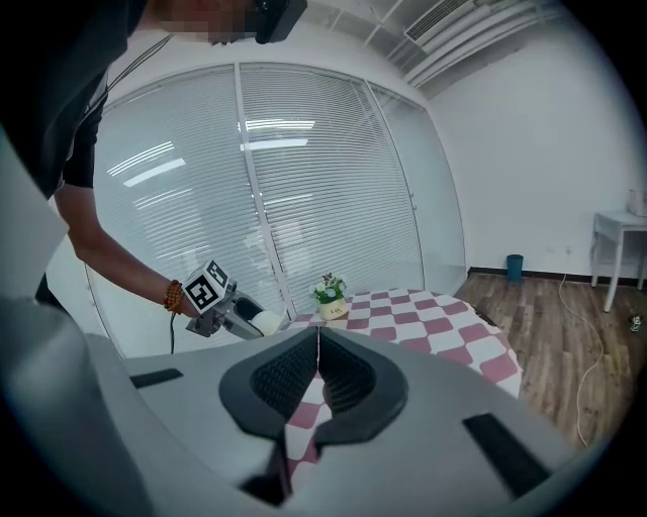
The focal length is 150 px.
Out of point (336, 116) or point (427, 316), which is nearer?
point (427, 316)

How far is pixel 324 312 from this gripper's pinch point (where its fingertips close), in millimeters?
549

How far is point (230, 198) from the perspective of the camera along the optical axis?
62.6cm

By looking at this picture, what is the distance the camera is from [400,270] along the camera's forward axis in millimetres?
1048

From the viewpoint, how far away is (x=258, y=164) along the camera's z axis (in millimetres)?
660

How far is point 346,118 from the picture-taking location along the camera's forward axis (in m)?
0.846

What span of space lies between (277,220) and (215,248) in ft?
1.039

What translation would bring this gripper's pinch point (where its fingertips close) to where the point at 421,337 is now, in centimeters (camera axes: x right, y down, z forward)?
(29.8, 18.9, 26.3)

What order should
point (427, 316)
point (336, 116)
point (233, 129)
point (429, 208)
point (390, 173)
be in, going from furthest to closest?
point (429, 208), point (390, 173), point (336, 116), point (233, 129), point (427, 316)

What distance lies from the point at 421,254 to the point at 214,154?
5.072 feet

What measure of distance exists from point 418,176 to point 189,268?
1.730m

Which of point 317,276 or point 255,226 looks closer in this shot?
point 255,226

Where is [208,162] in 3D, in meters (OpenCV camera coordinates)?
(-0.544, -0.450, 0.568)

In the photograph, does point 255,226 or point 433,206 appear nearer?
point 255,226

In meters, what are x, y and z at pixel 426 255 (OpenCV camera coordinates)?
(0.908, 0.006, 1.178)

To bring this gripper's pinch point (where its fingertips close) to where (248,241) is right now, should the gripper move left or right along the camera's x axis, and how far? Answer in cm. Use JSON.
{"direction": "left", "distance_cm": 33.4}

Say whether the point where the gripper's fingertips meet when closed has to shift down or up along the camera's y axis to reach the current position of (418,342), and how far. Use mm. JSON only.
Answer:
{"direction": "down", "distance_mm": 196}

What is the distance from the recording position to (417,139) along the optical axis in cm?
115.2

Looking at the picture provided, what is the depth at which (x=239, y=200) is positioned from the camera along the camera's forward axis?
641mm

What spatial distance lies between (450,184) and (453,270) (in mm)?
1020

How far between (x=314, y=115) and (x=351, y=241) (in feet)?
2.746

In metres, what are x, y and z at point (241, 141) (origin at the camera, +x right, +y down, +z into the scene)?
(-0.410, -0.579, 0.618)

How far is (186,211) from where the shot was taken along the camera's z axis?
0.549 meters

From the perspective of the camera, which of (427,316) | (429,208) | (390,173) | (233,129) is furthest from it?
(429,208)

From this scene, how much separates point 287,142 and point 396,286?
1.161 metres

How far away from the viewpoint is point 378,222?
95.2 cm

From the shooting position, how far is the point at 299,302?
0.773 metres
